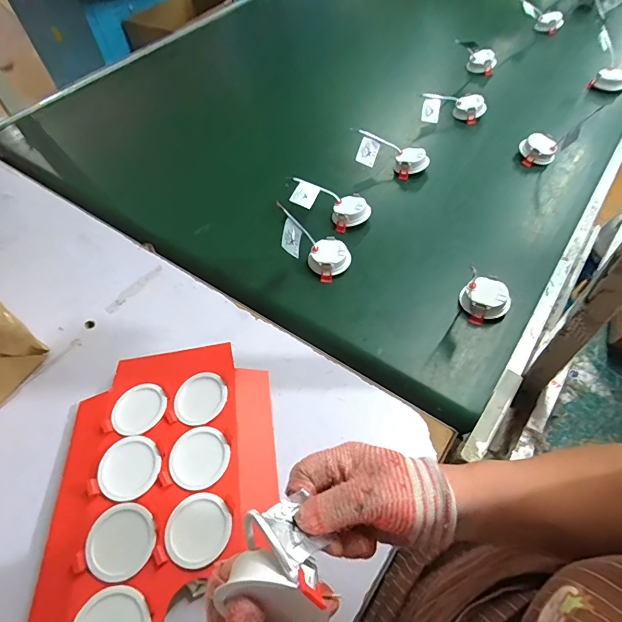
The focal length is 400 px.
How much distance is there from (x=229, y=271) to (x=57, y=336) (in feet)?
0.955

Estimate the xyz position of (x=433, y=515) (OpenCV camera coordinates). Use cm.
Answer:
(8.2, 13.8, 27.0)

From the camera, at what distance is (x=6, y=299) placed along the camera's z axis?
2.246 feet

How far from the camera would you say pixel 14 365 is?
0.564m

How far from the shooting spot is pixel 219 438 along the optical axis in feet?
1.625

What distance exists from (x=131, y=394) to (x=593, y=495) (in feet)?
1.679

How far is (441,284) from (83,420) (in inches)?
22.51

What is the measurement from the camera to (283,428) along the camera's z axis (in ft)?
1.714

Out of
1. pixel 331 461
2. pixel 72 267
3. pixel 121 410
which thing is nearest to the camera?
pixel 331 461

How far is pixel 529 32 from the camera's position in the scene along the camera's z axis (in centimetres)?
124.3

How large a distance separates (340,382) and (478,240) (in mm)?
403

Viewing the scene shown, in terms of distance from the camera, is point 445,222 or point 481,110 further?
point 481,110

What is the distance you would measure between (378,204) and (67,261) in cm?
60.4

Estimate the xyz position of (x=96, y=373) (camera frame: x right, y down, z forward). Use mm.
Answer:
(-322, 94, 601)

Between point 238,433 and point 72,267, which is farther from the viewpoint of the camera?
point 72,267

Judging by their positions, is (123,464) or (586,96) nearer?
(123,464)

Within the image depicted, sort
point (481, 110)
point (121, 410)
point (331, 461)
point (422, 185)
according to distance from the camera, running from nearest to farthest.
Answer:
point (331, 461) < point (121, 410) < point (422, 185) < point (481, 110)

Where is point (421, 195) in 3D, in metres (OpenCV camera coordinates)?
(0.230, -0.241, 0.835)

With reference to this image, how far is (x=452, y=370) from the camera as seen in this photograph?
56.8 cm

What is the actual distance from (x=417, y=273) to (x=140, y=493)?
1.712 feet

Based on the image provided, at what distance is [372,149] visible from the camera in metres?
0.834

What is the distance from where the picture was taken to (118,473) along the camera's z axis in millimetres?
470

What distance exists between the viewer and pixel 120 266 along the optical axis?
733mm
